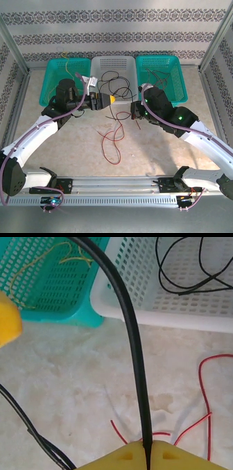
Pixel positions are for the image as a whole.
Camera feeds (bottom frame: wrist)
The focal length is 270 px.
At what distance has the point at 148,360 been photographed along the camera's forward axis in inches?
16.67

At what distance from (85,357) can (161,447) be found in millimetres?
404

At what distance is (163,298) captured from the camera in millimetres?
444

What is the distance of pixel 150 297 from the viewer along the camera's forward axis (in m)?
0.454

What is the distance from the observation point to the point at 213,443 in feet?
1.103

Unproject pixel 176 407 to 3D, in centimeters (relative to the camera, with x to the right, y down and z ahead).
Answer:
(8.4, 7.5, 37.6)

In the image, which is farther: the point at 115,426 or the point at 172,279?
the point at 172,279

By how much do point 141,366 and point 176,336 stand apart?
0.345m

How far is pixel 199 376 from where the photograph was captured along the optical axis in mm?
375

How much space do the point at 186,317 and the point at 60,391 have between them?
0.269 metres

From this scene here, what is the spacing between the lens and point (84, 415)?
0.440 metres

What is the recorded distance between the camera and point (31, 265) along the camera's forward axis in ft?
1.939

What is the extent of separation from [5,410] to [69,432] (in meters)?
0.153

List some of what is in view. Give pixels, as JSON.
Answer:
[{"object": "black cable", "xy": [128, 316]}]

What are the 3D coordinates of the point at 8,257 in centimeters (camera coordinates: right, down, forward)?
(-21.0, -18.9, 55.6)

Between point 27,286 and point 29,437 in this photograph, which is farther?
point 27,286

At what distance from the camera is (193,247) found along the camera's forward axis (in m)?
0.453

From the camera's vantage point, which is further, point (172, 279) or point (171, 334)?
point (172, 279)
